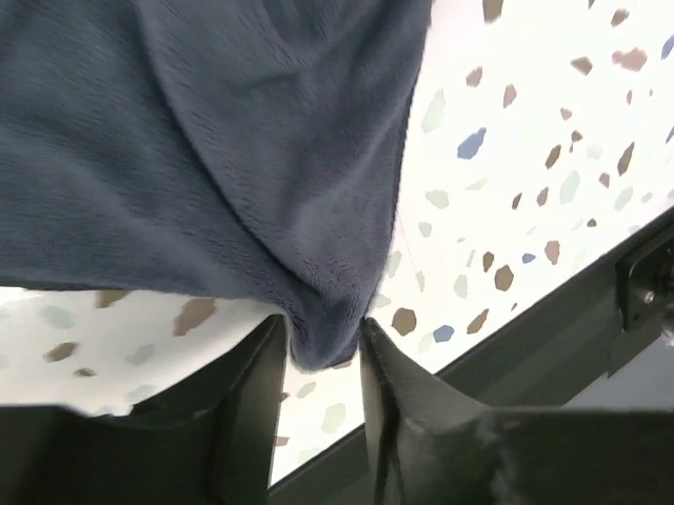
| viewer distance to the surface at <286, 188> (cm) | 15 |
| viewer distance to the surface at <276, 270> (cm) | 16 |
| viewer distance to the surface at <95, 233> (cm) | 14 |
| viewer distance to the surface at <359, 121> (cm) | 16 |
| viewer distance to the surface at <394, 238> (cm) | 20 |
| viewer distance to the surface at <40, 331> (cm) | 15 |
